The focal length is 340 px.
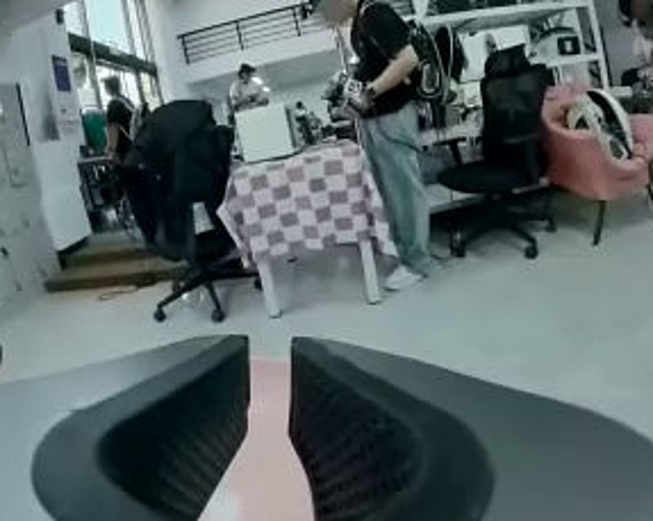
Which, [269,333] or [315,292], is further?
[315,292]

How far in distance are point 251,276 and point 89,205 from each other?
9.144 ft

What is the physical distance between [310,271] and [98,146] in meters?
3.505

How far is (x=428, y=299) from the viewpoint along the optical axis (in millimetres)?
1629

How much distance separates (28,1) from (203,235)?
10.069ft

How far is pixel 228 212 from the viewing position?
4.884 feet

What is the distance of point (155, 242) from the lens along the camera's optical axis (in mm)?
1615

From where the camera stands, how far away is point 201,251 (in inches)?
65.33

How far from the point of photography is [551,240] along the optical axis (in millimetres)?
1824

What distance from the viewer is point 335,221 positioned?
59.87 inches

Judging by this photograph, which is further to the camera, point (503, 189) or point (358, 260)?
point (358, 260)

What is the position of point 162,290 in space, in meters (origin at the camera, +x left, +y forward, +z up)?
(1.081, 2.185, -0.234)

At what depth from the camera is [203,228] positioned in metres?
1.646

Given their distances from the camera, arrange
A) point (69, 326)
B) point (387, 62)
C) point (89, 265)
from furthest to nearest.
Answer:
point (89, 265) → point (69, 326) → point (387, 62)

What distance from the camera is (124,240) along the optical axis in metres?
2.783

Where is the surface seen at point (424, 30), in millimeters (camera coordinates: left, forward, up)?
(-516, 1420, 1078)

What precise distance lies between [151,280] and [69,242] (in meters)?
1.186

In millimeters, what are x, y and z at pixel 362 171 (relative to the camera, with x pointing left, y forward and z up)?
(-161, 1440, 372)

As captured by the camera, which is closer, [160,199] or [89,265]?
[160,199]

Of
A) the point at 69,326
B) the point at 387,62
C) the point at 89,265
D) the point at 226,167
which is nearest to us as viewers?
the point at 387,62

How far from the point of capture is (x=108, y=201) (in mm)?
3764

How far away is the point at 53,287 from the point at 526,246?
3326 mm

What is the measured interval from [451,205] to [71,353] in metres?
2.397
